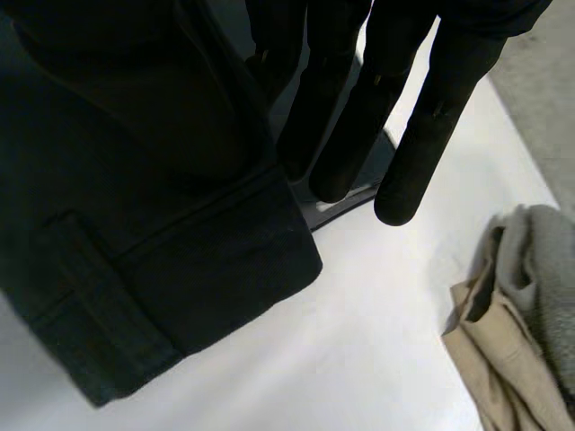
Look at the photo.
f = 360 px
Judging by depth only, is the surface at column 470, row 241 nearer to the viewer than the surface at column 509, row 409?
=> nope
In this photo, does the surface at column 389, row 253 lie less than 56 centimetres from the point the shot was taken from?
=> yep
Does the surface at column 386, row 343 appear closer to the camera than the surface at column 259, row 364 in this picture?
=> nope
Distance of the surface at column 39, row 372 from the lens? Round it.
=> 15 centimetres
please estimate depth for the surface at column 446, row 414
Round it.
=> 27 centimetres
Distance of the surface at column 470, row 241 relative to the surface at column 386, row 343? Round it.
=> 18 centimetres
